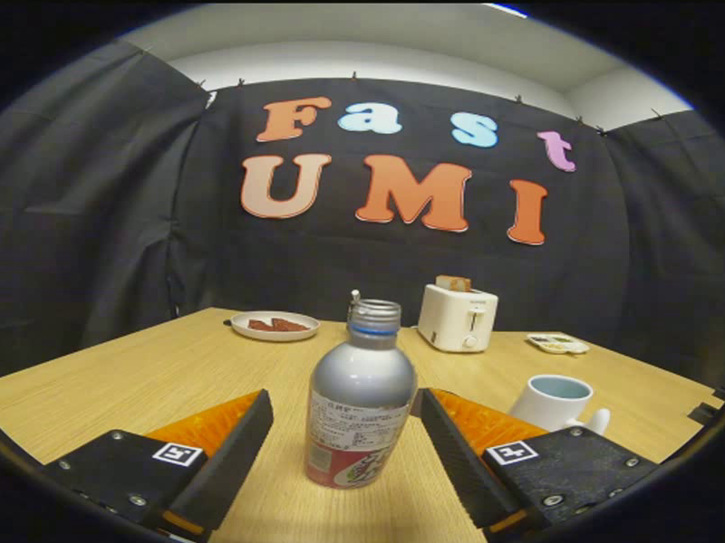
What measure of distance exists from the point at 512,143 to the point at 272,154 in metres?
0.897

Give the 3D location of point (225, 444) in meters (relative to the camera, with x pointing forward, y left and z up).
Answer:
(0.080, 0.048, -0.070)

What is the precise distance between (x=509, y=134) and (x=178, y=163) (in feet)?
4.222

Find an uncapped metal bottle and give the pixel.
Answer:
[359,397]

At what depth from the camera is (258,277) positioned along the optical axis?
38.77 inches

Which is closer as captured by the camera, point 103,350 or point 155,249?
point 103,350

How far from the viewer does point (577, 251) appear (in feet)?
3.010

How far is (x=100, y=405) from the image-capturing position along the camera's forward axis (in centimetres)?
19.4

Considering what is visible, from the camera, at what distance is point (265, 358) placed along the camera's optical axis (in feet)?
1.539

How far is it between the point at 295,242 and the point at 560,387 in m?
0.886

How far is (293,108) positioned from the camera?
964mm

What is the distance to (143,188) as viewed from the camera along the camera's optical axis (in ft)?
2.669

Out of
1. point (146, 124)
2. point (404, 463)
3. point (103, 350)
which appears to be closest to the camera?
point (404, 463)

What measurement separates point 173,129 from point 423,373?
4.169ft

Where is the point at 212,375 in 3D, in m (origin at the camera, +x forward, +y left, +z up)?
(0.363, 0.215, -0.169)

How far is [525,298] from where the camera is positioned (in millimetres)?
935

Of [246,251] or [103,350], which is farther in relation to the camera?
[246,251]

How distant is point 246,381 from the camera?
363 mm

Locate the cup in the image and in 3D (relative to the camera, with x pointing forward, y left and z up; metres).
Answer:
(554,401), at (0.200, -0.176, -0.127)
